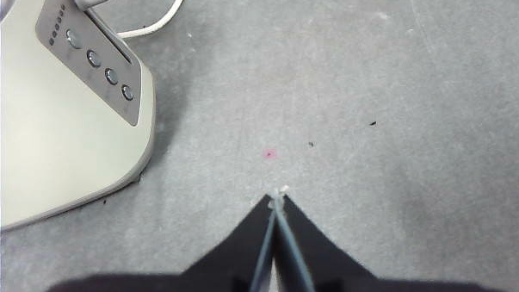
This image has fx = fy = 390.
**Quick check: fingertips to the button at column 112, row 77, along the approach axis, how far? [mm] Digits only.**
187

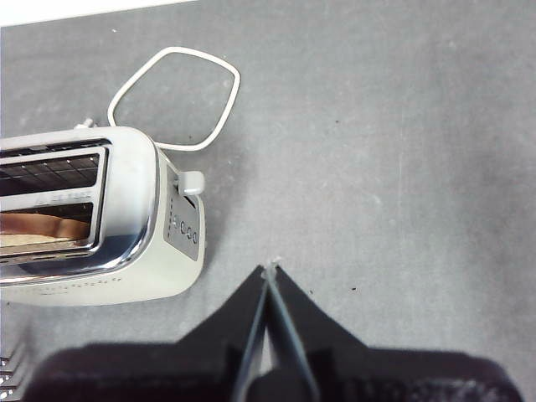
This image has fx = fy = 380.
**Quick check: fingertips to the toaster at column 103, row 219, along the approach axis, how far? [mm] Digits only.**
200

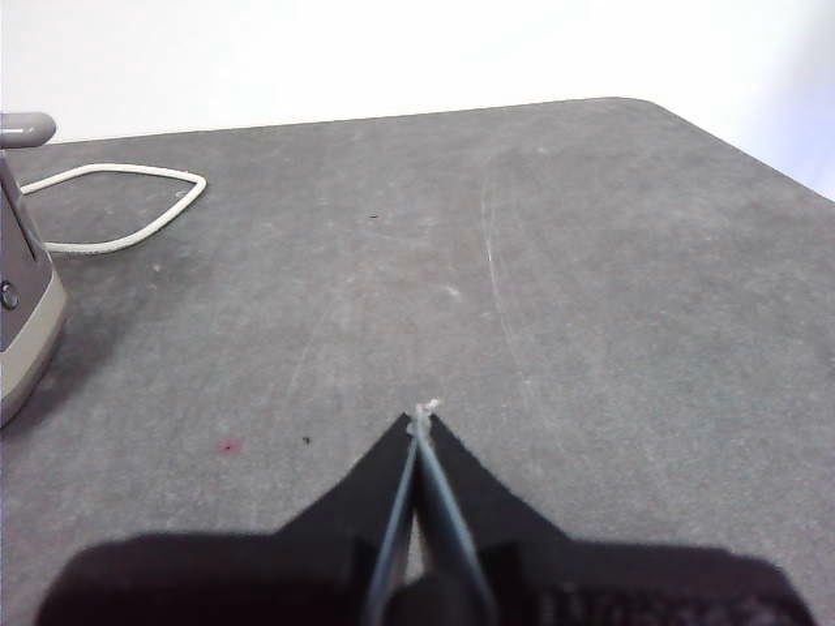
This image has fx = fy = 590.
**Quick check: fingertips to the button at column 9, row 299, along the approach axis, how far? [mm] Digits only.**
152

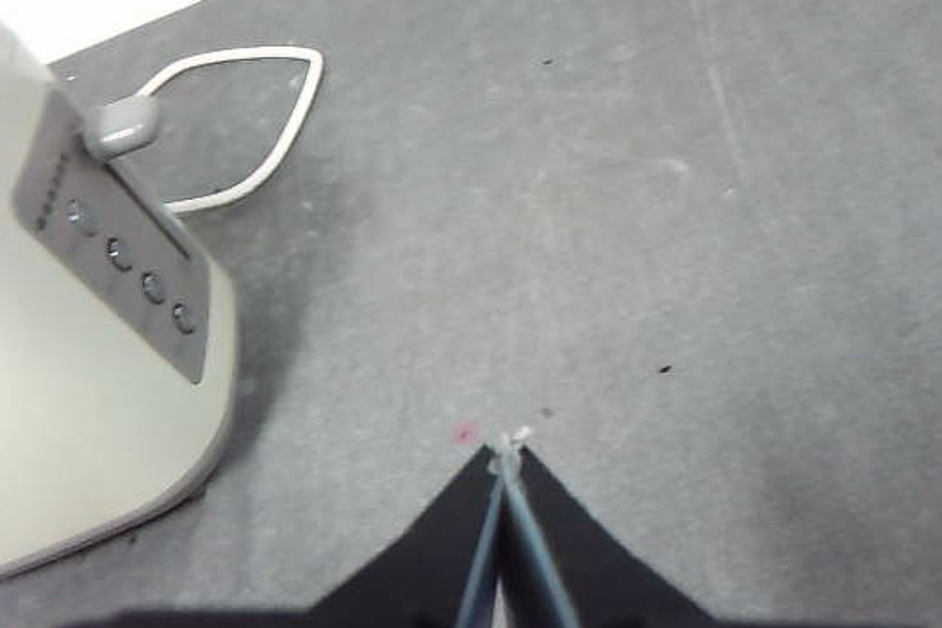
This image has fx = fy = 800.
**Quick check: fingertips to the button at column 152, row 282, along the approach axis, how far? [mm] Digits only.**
195

